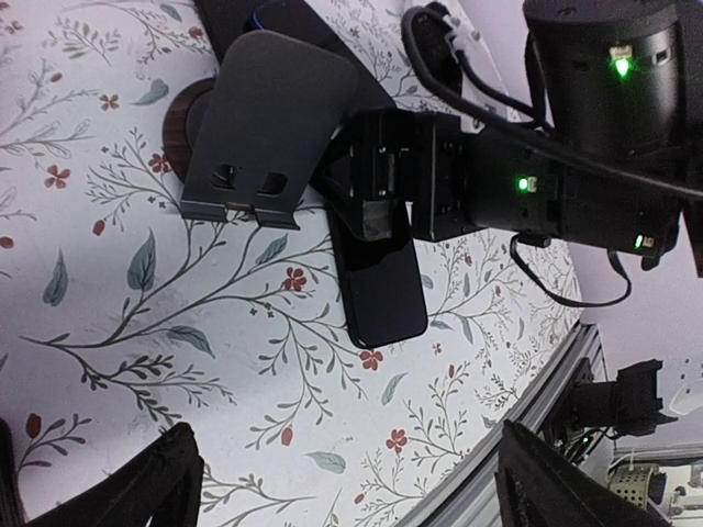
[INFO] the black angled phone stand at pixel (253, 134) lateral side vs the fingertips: Left
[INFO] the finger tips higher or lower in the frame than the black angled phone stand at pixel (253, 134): Lower
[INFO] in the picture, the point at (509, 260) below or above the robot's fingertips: Above
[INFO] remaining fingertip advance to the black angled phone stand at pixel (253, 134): 11.9 cm
